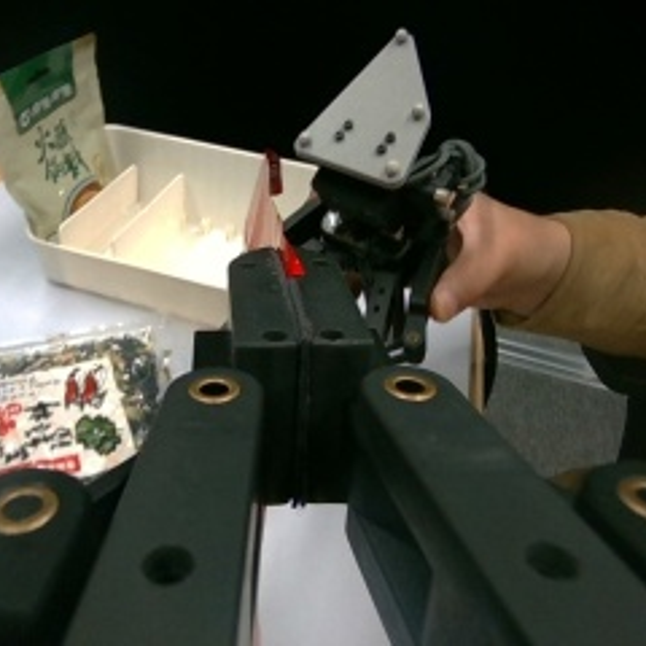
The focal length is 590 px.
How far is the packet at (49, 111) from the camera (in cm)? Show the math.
Real size ≈ 12.2 cm
Opposite edges: (25, 63), (91, 195)
Size in the image = √((91 - 25)² + (195 - 63)²) = 148 px
Depth = focal length × real size / size in the image = 590 × 12.2 / 148 = 48.6 cm
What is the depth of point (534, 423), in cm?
133.3
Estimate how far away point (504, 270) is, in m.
0.317
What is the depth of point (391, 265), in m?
0.284
